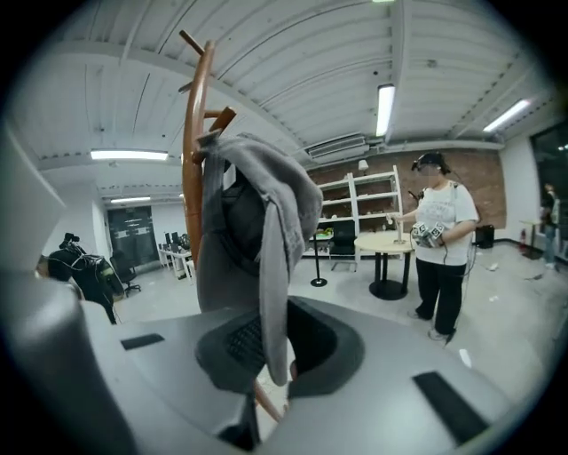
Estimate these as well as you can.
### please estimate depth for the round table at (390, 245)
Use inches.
50.3

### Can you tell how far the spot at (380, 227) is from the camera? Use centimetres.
256.8

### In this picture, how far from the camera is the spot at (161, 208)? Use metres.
3.526

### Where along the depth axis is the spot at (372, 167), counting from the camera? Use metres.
2.683

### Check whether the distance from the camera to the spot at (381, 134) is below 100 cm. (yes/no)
no

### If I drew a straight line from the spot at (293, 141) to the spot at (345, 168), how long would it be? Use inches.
59.6

